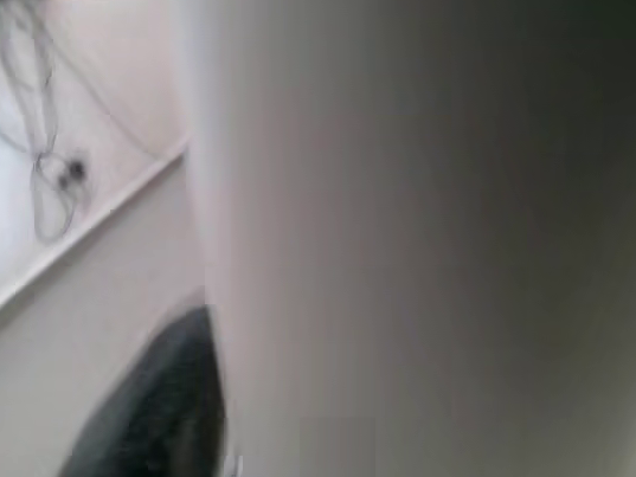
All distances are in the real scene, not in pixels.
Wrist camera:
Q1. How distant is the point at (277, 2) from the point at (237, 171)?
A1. 18 mm

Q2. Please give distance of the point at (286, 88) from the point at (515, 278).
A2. 30 mm

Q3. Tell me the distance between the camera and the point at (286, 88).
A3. 48 mm

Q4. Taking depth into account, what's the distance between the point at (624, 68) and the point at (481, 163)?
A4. 14 mm

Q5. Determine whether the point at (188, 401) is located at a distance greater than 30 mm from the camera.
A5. Yep

